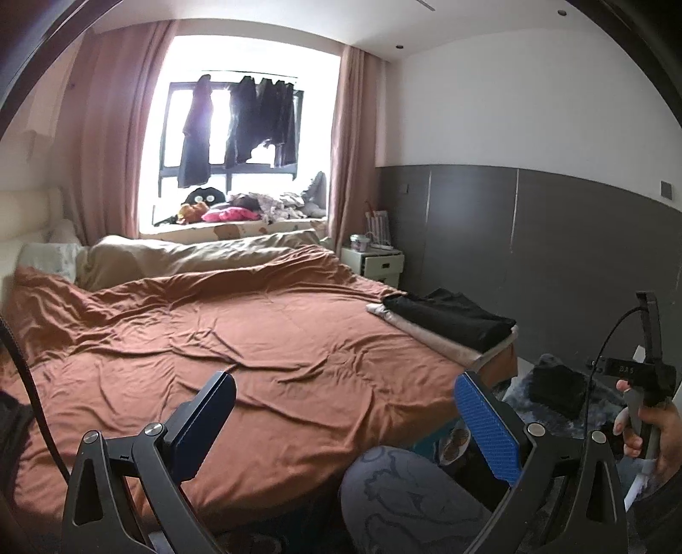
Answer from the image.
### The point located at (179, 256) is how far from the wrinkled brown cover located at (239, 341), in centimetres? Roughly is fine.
80 cm.

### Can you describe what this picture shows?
It shows a bedroom with a large bed under a rusty-orange cover, clothes hanging at a bright window, a dark grey wall panel, and gripper jaws in the foreground, with a person's hand holding a similar device at the right.

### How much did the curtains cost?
The photo can't tell me what the curtains cost.

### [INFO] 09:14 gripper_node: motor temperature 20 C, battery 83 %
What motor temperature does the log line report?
The log line reports a motor temperature of 20 C.

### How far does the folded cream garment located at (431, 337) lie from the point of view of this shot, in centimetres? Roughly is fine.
66 cm.

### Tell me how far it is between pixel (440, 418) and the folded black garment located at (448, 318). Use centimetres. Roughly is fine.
28 cm.

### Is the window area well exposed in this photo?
No, the window is overexposed, with bright daylight washing out the view outside.

